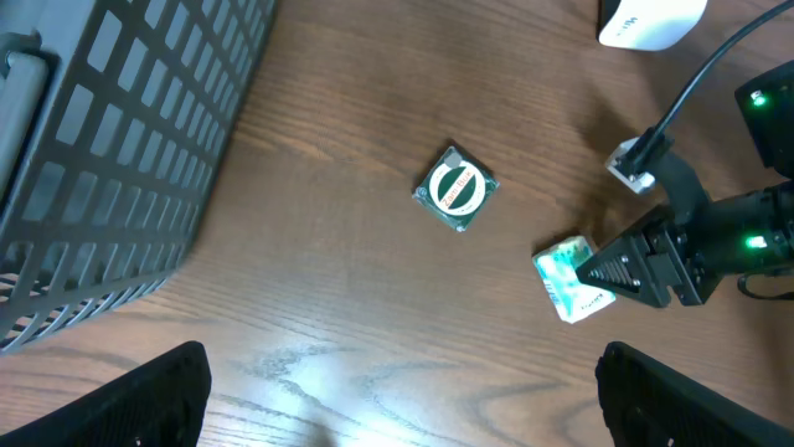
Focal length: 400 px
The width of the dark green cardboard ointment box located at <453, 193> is 62mm.
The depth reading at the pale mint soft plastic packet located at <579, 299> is 401mm.
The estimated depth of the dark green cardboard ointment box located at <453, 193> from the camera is 404mm.
